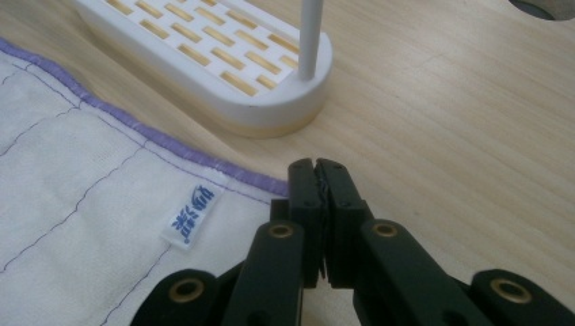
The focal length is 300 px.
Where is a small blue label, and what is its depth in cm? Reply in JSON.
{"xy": [189, 216], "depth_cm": 12.4}
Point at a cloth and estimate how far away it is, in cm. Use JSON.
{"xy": [102, 189], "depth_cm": 12.9}
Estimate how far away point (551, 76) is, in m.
0.17
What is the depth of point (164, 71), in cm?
14.2
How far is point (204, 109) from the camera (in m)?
0.14
